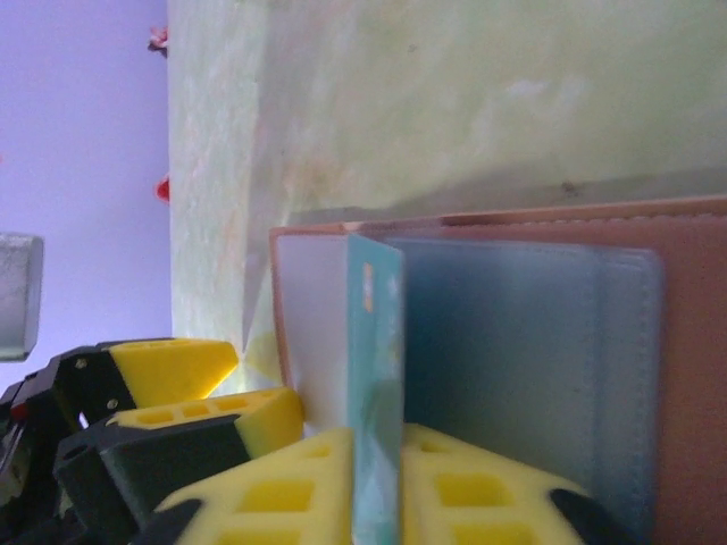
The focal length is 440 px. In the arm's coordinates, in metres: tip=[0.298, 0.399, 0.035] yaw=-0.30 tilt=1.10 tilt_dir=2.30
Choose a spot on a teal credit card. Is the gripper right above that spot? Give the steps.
Teal credit card: at (375, 409)
Spot straight below the gripper: (375, 446)
Offset right in the picture ~ 0.001 m
Offset up in the picture ~ 0.008 m
Picture right, in the arm's axes = (cos(yaw), sin(yaw)) = (cos(-0.30), sin(-0.30)) = (0.955, -0.296)
Picture up, in the arm's axes = (-sin(yaw), cos(yaw)) = (0.296, 0.955)
Move = offset right * picture right + offset up * picture up = 0.001 * (0.955, -0.296) + 0.008 * (0.296, 0.955) = (0.003, 0.007) m
New position = tip + move = (0.298, 0.399) + (0.003, 0.007) = (0.301, 0.406) m
Distance to move = sqrt(0.003**2 + 0.007**2) = 0.008 m
Lined up (within 0.02 m)? 0.008 < 0.02, so yes
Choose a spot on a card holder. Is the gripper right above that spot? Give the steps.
Card holder: at (534, 337)
Spot straight below the gripper: (375, 446)
Offset right in the picture ~ 0.030 m
Offset up in the picture ~ 0.024 m
Picture right, in the arm's axes = (cos(yaw), sin(yaw)) = (cos(-0.30), sin(-0.30)) = (0.955, -0.296)
Picture up, in the arm's axes = (-sin(yaw), cos(yaw)) = (0.296, 0.955)
Move = offset right * picture right + offset up * picture up = 0.030 * (0.955, -0.296) + 0.024 * (0.296, 0.955) = (0.036, 0.014) m
New position = tip + move = (0.298, 0.399) + (0.036, 0.014) = (0.334, 0.413) m
Distance to move = sqrt(0.036**2 + 0.014**2) = 0.039 m
Lined up (within 0.02 m)? 0.039 >= 0.02, so no
